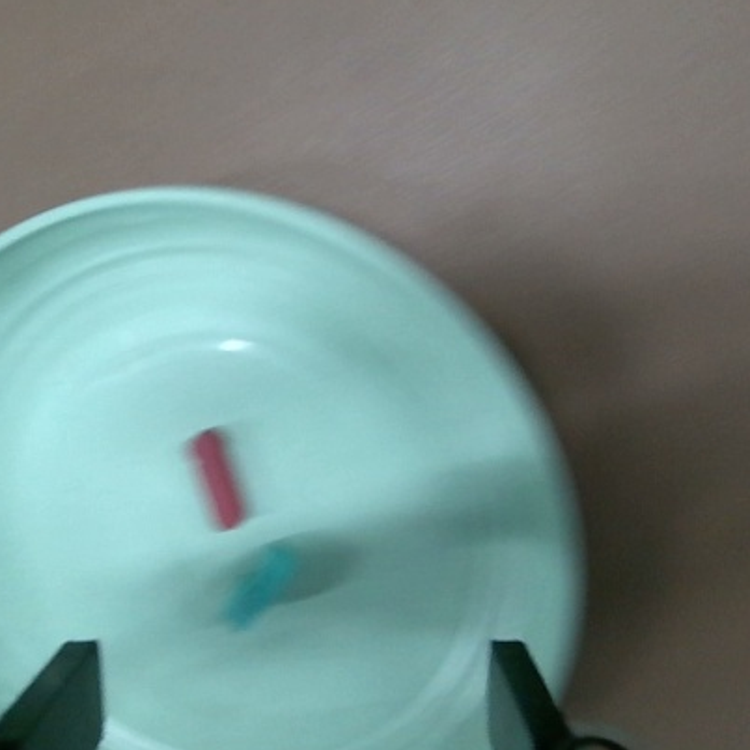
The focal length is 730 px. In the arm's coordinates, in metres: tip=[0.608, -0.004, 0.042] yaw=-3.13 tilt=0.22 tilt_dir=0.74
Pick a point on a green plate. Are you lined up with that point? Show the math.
Green plate: pixel (19, 362)
Going straight down, the gripper lands at: (329, 573)
Error right in the image ≈ -0.087 m
Error up in the image ≈ 0.060 m
Image right, in the arm's axes = (cos(yaw), sin(yaw)) = (cos(-3.13), sin(-3.13)) = (-1.000, -0.012)
Image up, in the arm's axes = (-sin(yaw), cos(yaw)) = (0.012, -1.000)
Move = error right × image right + error up × image up = -0.087 × (-1.000, -0.012) + 0.060 × (0.012, -1.000) = (0.088, -0.059) m
Target = tip + move = (0.608, -0.004) + (0.088, -0.059) = (0.696, -0.063) m
Distance to move = √(0.088² + (-0.059)²) = 0.106 m
Lined up (within 0.02 m)? 0.106 ≥ 0.02, so no
